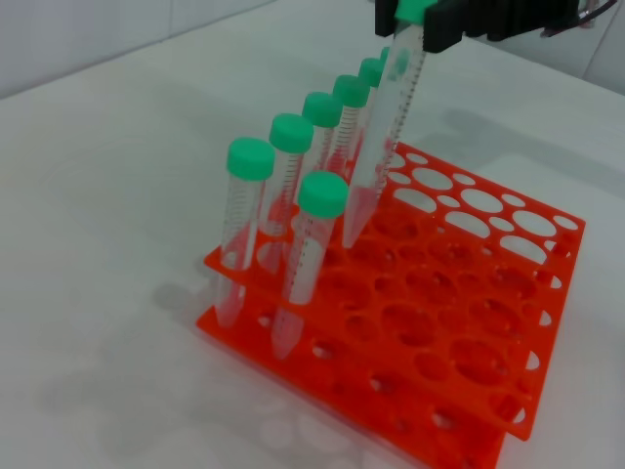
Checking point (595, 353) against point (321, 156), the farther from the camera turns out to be point (595, 353).
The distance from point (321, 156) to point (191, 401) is 147 millimeters.
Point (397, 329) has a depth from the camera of 305 millimeters.
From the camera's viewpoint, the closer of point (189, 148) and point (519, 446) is point (519, 446).
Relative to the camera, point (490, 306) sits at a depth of 326 millimeters.
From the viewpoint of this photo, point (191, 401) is 292 millimeters away.
